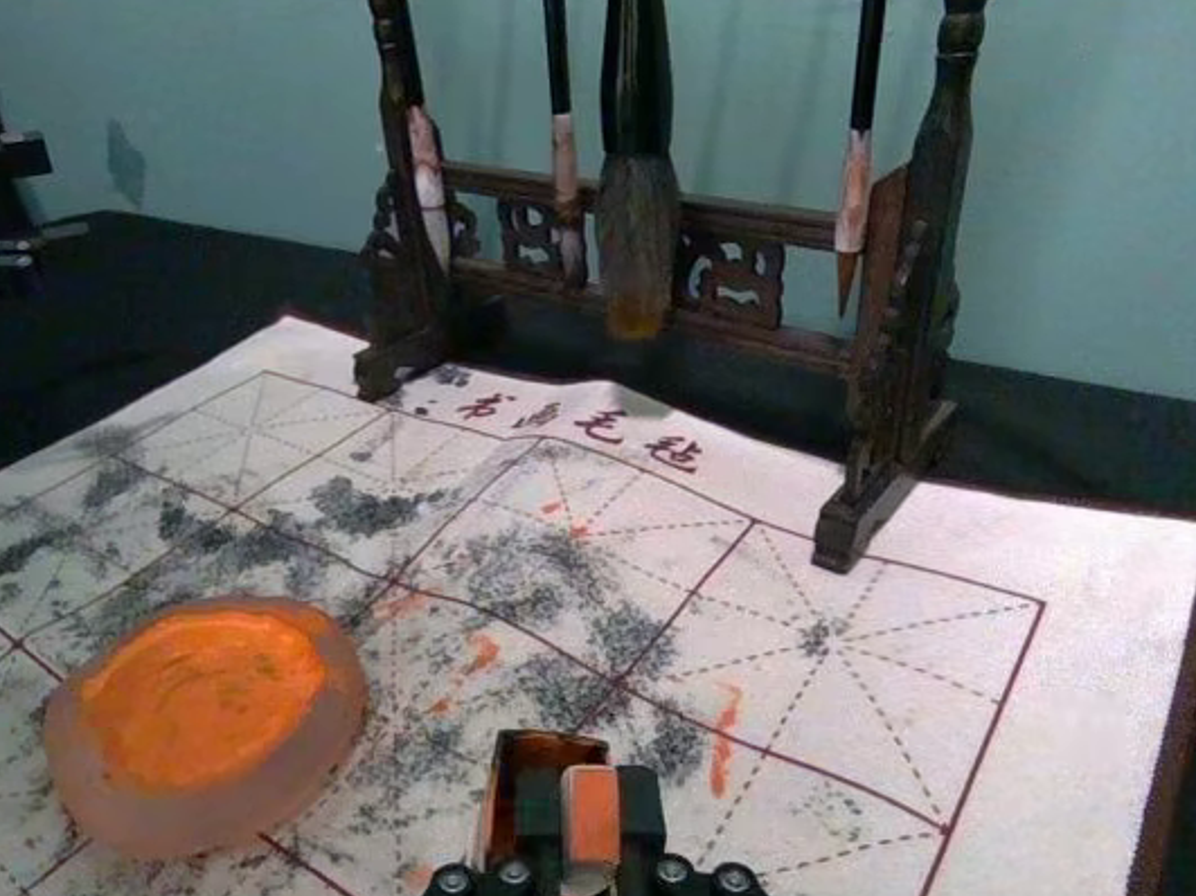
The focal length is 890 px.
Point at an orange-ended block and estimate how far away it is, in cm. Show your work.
Position in the image: (586, 786)
Endpoints: (590, 766), (590, 894)
Span in pixels = 894 - 766 = 128 px
Real span: about 2.2 cm
Distance = focal length * real span / span in pixels = 890 * 2.2 / 128 = 15.3 cm
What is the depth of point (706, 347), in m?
0.452
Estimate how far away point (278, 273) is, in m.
0.624
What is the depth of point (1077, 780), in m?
0.231
